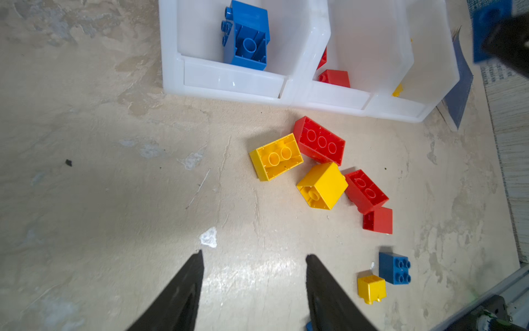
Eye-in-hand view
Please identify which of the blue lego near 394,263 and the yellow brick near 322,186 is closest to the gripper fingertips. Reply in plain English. It would be the yellow brick.
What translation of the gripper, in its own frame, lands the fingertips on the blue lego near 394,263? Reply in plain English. Go 18.2 cm to the right, 13.2 cm down and 9.5 cm forward.
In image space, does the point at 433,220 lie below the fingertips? No.
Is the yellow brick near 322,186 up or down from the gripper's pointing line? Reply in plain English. The gripper should go down.
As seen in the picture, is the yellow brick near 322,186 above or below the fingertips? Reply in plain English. The yellow brick near 322,186 appears above the fingertips in the picture.
